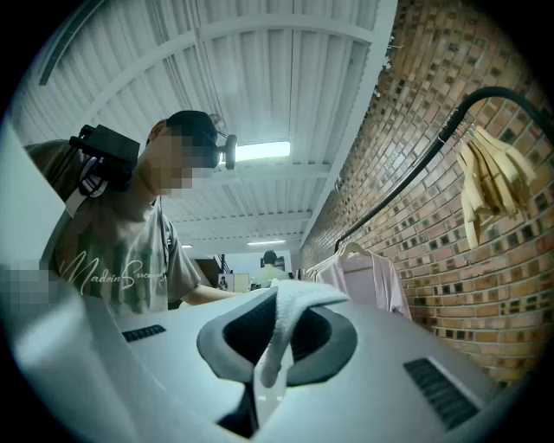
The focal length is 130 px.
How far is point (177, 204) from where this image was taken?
2310mm

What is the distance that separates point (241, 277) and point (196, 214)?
382.3 centimetres

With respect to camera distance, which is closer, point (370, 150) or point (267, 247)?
point (370, 150)

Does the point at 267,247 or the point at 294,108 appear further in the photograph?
the point at 267,247

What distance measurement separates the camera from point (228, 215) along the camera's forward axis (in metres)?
2.888

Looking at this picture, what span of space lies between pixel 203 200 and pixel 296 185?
1.773m

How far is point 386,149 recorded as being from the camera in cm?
69.4

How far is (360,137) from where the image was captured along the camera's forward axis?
934 millimetres

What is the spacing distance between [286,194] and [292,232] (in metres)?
1.732

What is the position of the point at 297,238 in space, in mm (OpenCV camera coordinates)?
(494, 424, 3915)

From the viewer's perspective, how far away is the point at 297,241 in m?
4.031

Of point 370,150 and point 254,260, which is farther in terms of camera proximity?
point 254,260

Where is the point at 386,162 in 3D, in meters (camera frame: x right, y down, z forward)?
(0.740, -0.436, 0.725)

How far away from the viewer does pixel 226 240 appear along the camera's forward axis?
3930 mm

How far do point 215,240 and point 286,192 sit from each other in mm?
2890

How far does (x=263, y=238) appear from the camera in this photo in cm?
389.3

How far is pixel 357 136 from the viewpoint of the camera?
97.8 centimetres
